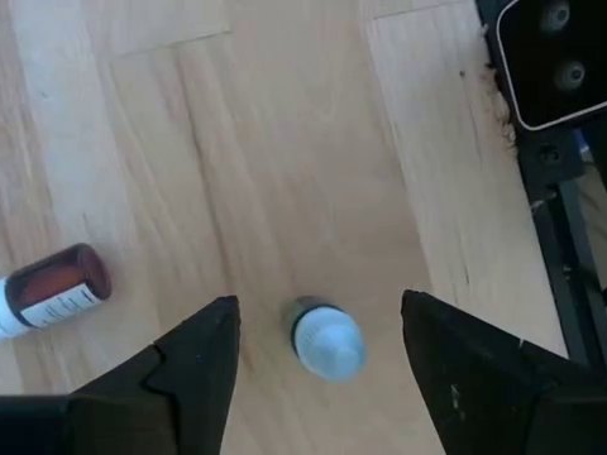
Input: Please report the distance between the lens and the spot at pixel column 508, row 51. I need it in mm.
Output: I'd estimate 139 millimeters.
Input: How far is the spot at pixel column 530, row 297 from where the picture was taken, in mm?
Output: Around 149 millimeters.
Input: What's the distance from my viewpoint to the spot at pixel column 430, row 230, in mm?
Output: The depth is 145 millimeters.
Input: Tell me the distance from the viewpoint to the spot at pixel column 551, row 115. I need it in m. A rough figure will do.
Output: Somewhere near 0.13 meters.
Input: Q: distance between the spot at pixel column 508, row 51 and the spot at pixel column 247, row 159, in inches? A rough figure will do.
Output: Roughly 4 inches in a straight line.
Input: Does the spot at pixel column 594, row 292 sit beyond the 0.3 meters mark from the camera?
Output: no
